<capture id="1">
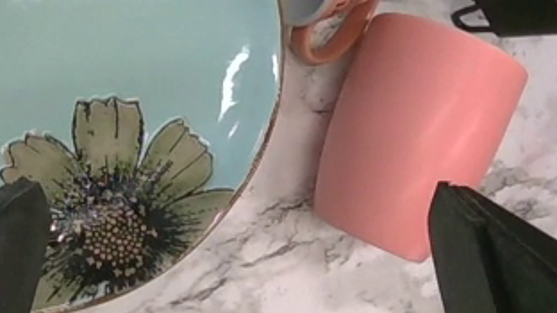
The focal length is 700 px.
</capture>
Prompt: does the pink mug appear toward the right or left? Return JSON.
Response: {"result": "right"}

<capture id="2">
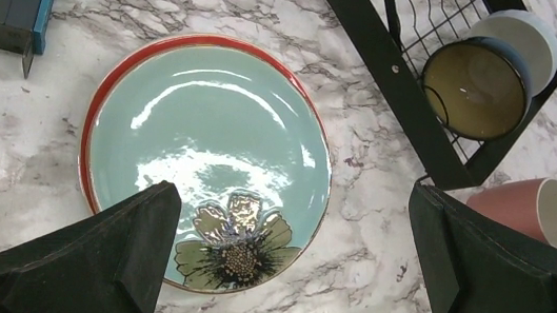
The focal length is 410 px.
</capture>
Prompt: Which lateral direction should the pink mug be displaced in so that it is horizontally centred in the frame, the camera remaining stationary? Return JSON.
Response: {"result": "left"}

